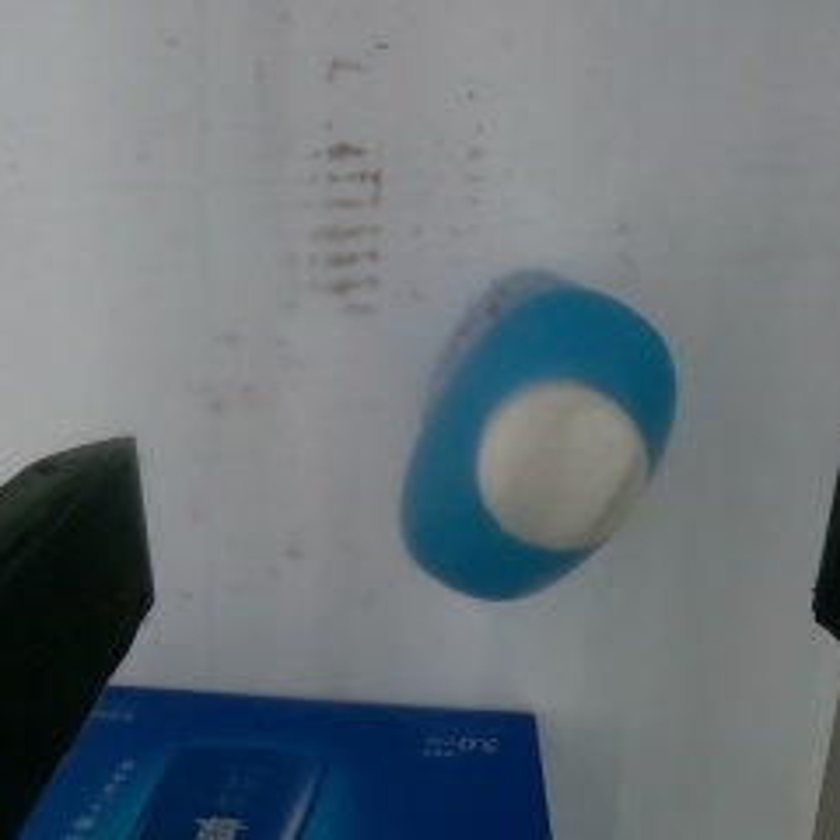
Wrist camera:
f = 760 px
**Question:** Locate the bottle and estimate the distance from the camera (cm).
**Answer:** (537,435), 14cm

